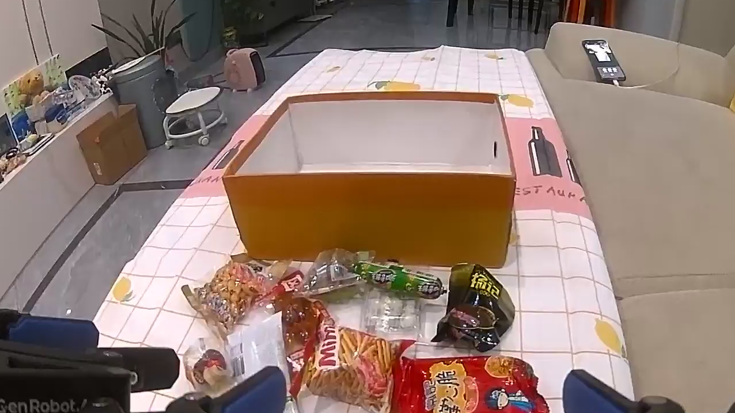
Would the dark green packet make it through a 2 in-wide passage?
No.
Distance of the red cartoon snack bag @ (453,402) from the lens? No need to be exact. Reply in plain English.
In camera coordinates, the red cartoon snack bag @ (453,402) has a depth of 13 in.
What's the depth of the dark green packet in this frame? No need to be exact. Reply in plain English.
The dark green packet lies at roughly 15 in from the camera.
Compute the depth of the orange box @ (405,176) in camera coordinates. No need to be exact. Reply in plain English.
The distance from the camera to the orange box @ (405,176) is 15 in.
